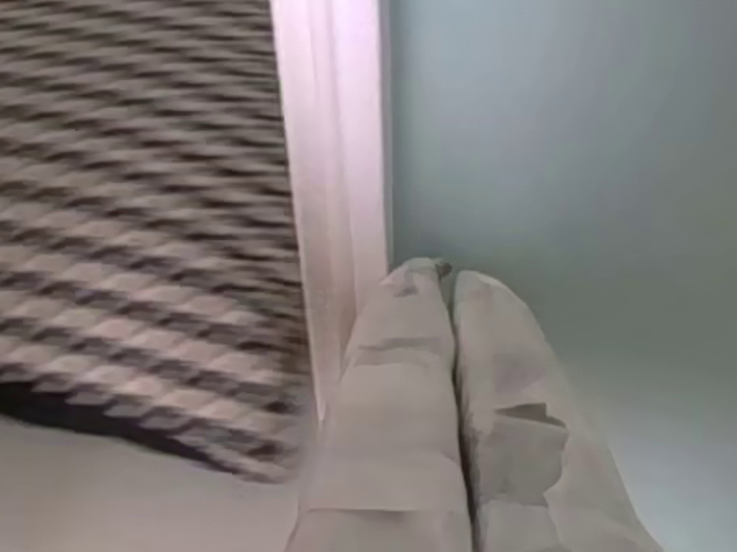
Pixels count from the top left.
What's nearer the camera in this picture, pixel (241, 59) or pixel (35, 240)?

pixel (35, 240)

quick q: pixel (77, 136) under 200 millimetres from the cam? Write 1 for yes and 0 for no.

0

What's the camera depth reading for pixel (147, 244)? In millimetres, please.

471

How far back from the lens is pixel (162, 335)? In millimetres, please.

453

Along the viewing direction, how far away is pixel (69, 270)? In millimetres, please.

466

